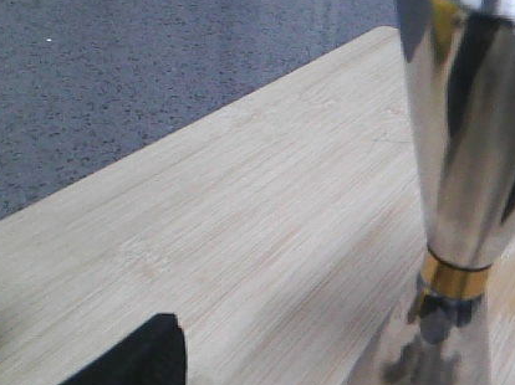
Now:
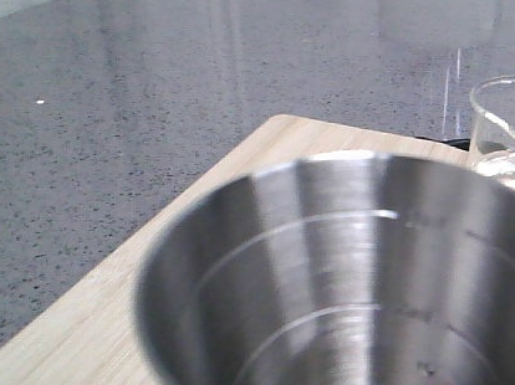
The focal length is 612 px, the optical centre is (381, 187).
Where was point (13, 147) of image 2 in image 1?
[152, 13]
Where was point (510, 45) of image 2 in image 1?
out of view
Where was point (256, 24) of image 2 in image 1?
out of view
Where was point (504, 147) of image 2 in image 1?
out of view
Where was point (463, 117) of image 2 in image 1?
out of view
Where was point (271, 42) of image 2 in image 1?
out of view
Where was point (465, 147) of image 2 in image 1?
out of view
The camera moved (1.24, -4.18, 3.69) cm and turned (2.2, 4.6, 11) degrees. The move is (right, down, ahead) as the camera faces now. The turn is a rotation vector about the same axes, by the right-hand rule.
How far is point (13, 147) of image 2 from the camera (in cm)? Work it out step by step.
Same point in image 1: (152, 13)
Lens distortion: small
Without the rotation = (152, 13) rotated by (-2.2, -4.6, -11) degrees = (69, 85)
Parallax in y = 85 - 147 = -62 px
Pixels from centre = 85 - 187 = -102 px
Depth = (focal length * move down - pixels from centre * move ahead) / parallax = (612 * (-4.18) - (-102) * 3.69) / (-62) = (-2558.16 - (-376.38)) / (-62) = -2181.78 / (-62) = 35.2 cm
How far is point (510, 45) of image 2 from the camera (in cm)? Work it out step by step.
Same point in image 1: out of view, so can't triangulate
Depth ~ 53.4 cm
